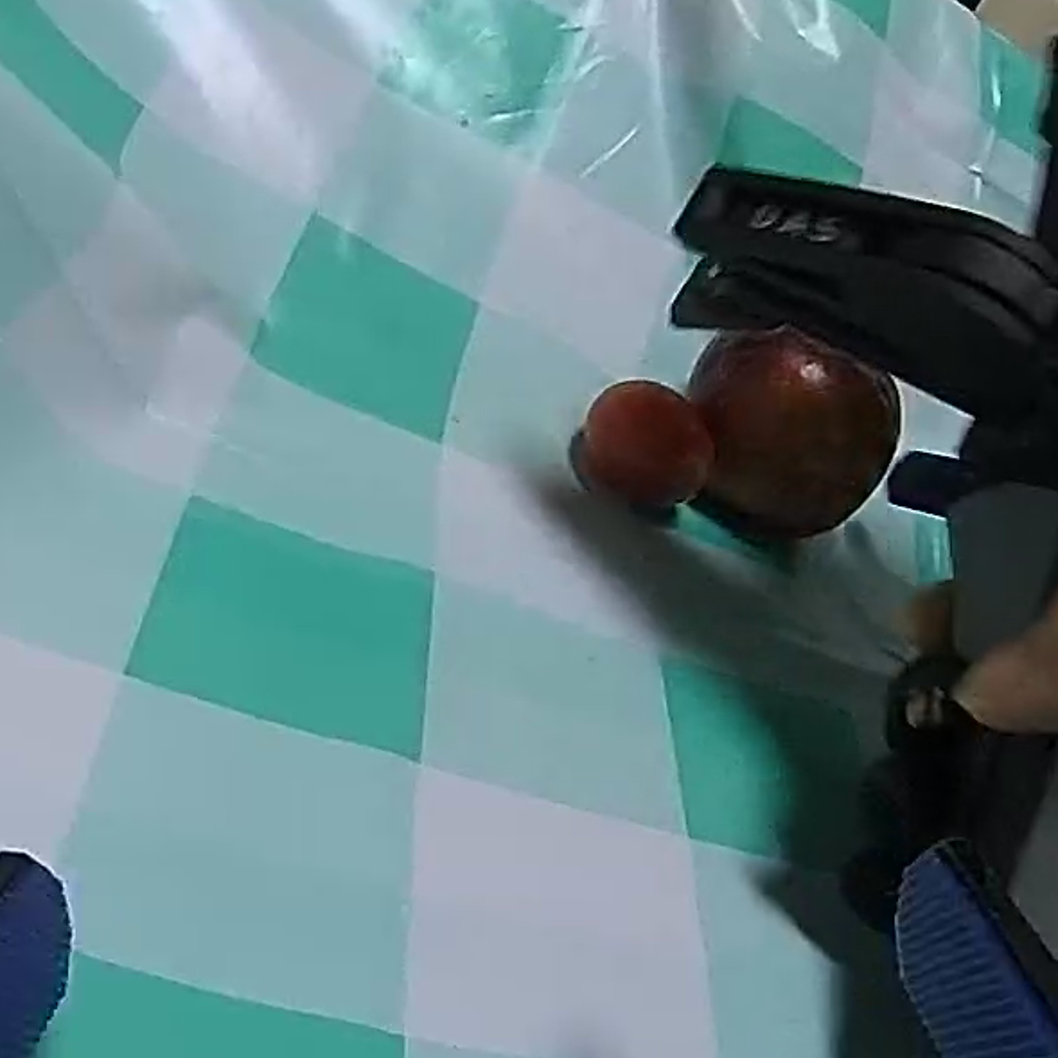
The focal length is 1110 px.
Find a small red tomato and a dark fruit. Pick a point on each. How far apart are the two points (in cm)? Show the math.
Small red tomato: pixel (649, 453), depth ~ 29.3 cm
Dark fruit: pixel (809, 430), depth ~ 29.7 cm
Difference in the image plane ~ 4.7 cm
Depth difference = 29.7 - 29.3 = 0.4 cm
Total distance = sqrt(difference in the image plane**2 + depth difference**2) = sqrt(4.7**2 + 0.4**2) = 4.7 cm
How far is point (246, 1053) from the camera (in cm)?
14.4
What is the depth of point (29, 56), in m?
0.23
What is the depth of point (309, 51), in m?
0.31
